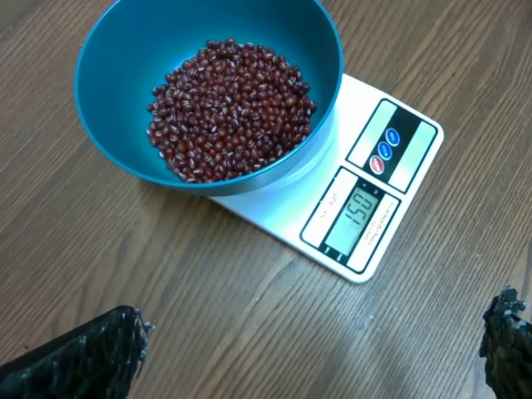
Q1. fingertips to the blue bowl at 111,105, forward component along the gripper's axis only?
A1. 177 mm

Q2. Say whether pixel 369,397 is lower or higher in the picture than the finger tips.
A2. lower

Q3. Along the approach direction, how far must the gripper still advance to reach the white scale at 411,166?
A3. 204 mm

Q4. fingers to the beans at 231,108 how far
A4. 206 mm

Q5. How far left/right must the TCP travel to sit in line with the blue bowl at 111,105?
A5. 141 mm left

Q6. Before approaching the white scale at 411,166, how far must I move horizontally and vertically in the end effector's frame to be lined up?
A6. 76 mm right, 31 mm down

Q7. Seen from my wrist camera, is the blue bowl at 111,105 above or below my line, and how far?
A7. 23 mm up

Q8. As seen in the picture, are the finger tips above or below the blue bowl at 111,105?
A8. below

